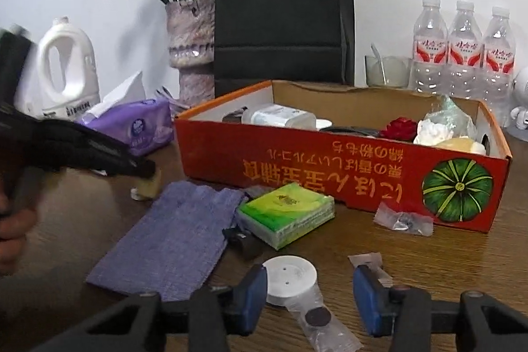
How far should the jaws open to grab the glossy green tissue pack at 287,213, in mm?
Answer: around 67 millimetres
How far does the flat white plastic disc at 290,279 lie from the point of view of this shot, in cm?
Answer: around 20.5 centimetres
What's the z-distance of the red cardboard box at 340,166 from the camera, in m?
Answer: around 0.275 metres
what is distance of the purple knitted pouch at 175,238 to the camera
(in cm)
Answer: around 24.5 centimetres
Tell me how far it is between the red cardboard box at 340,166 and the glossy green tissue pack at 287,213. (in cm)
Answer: around 6.1 centimetres
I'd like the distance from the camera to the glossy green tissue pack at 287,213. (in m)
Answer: around 0.252 metres
